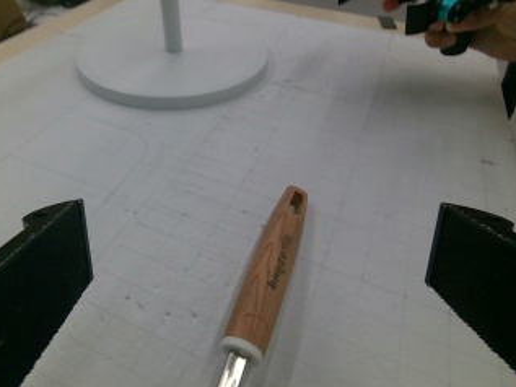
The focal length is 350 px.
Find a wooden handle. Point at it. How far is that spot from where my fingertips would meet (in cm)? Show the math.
Where the fingertips would meet: at (253, 218), depth ≈ 11.4 cm
Wooden handle: at (259, 296), depth ≈ 17.4 cm
Forward = object depth - fingertip depth = 17.4 - 11.4 = 6.0 cm
Right of the fingertips ≈ 0.8 cm
Down from the fingertips ≈ 4.3 cm
Total distance = √(forward² + right² + down²) = √(6.0² + 0.8² + 4.3²) = 7.4 cm
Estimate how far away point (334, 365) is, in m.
0.17
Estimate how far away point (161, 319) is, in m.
0.19
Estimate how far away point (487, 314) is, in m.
0.07
